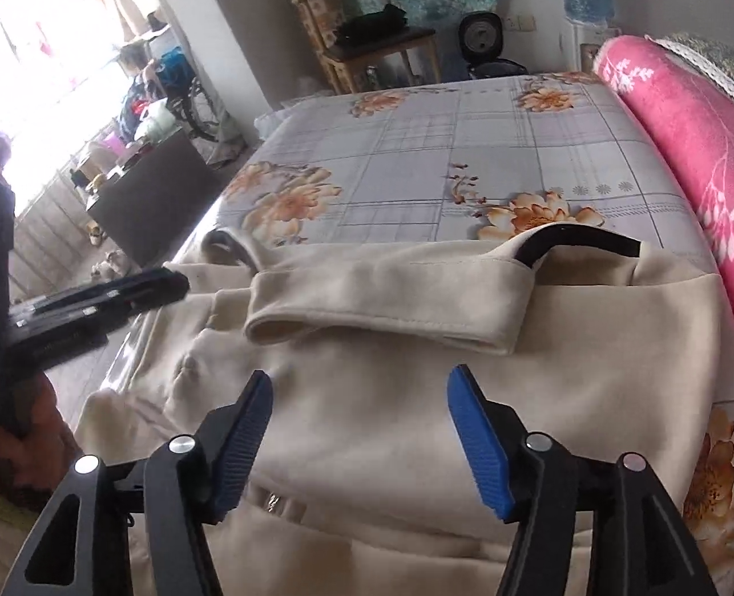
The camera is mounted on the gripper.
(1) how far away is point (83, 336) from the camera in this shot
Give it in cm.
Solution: 12.2 centimetres
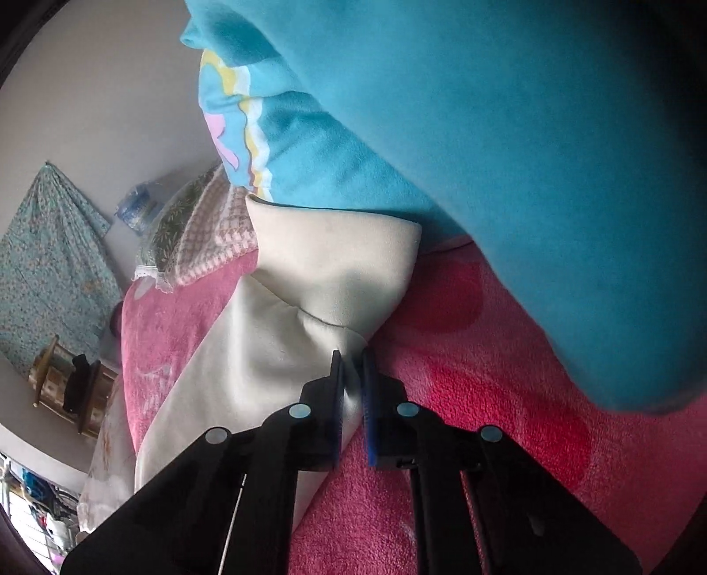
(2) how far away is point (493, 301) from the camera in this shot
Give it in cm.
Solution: 11.3 centimetres
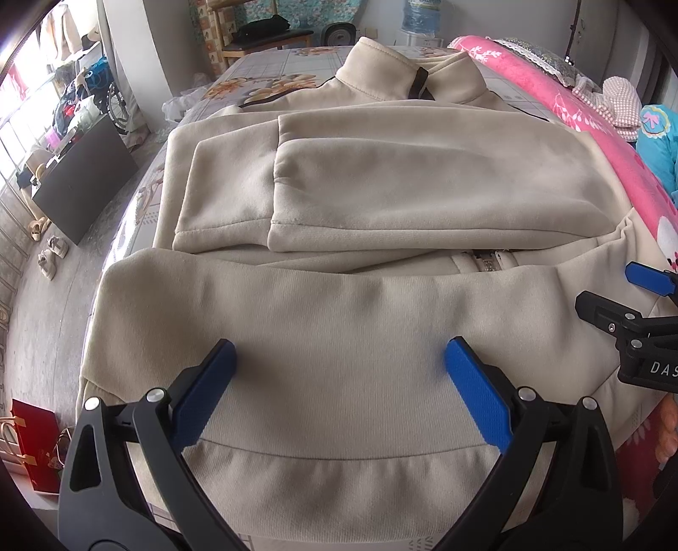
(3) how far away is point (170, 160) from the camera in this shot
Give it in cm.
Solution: 17.6 centimetres
